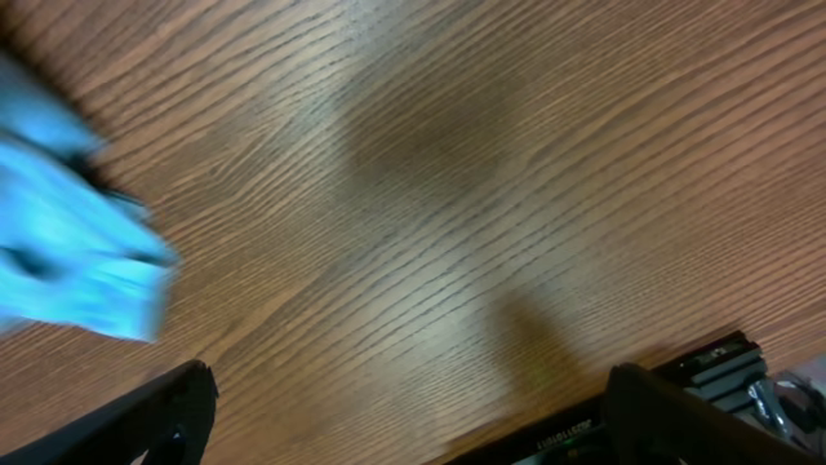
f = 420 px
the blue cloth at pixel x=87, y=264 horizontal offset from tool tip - 208 mm to the left.
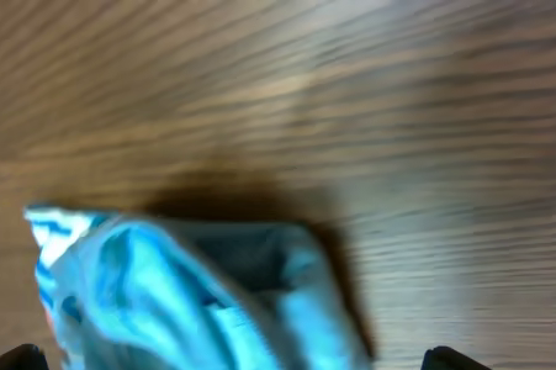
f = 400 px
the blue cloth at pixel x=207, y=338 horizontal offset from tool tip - 12 mm to the left.
